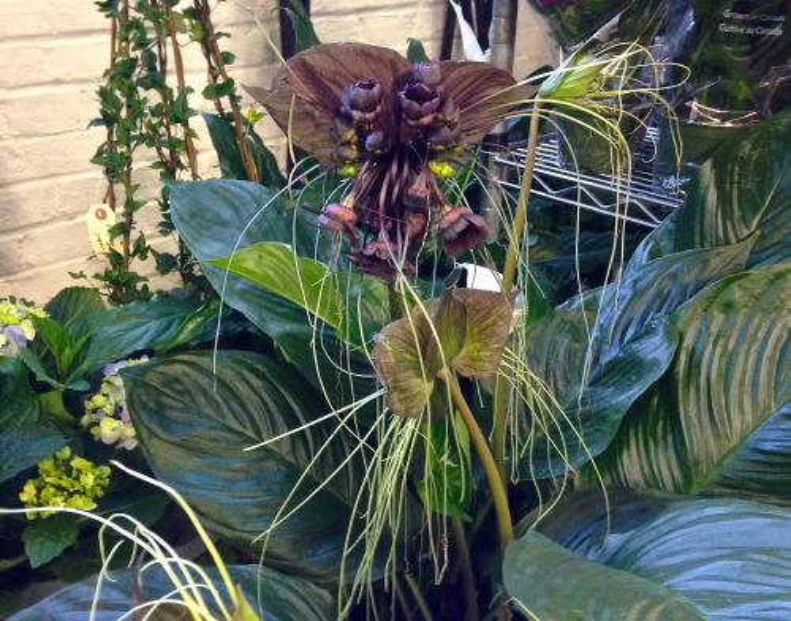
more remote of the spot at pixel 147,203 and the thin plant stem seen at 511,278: The spot at pixel 147,203.
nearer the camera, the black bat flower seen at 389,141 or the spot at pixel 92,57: The black bat flower seen at 389,141.
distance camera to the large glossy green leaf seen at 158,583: 108 cm.
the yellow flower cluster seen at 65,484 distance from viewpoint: 135 cm.
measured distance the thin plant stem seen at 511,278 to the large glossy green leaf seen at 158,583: 41 cm.
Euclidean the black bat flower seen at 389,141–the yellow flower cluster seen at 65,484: 65 cm.
